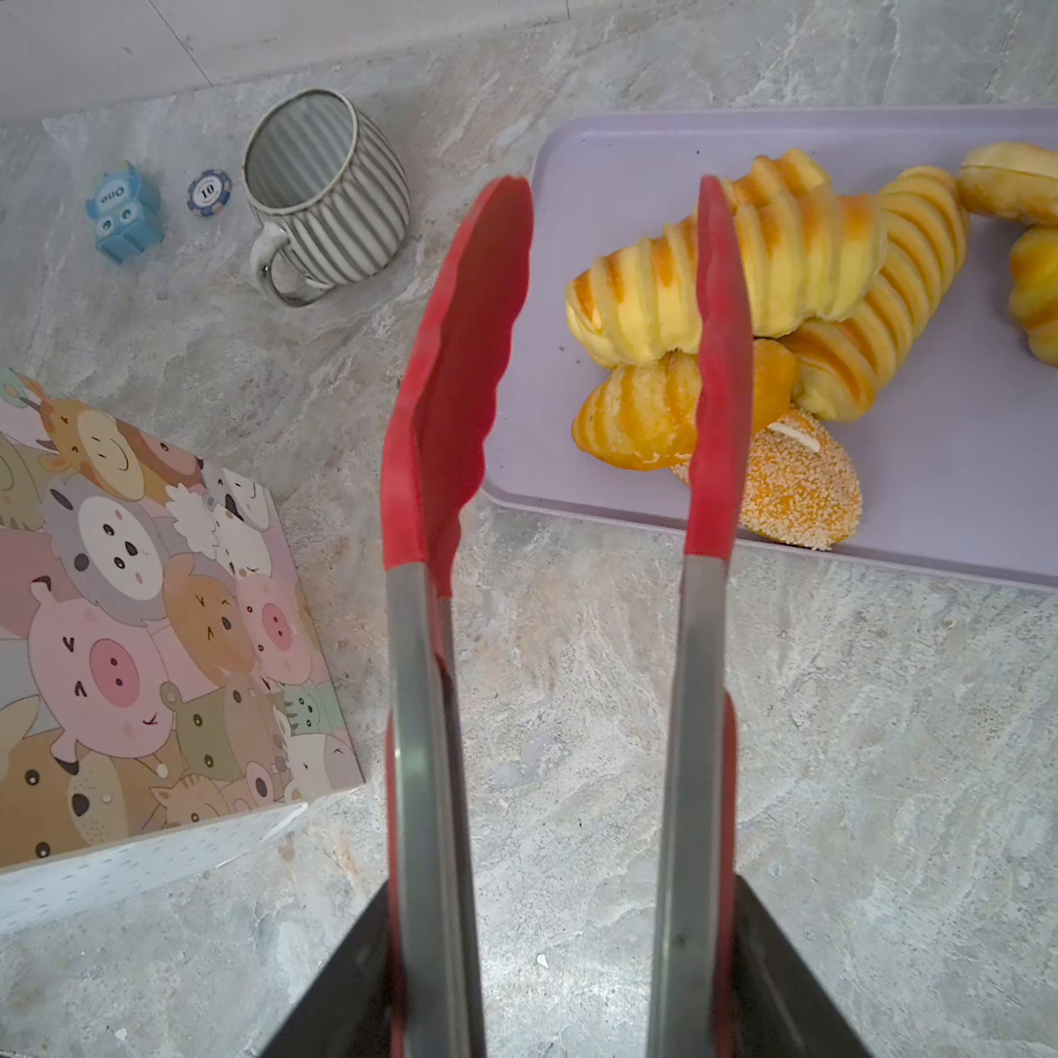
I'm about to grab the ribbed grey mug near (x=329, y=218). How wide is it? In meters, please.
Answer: 0.099 m.
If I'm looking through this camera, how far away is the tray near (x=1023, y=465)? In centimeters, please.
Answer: 32.2 cm.
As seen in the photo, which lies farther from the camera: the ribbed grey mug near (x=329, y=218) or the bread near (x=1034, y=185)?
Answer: The ribbed grey mug.
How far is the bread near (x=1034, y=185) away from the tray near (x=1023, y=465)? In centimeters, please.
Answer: 12.7 cm.
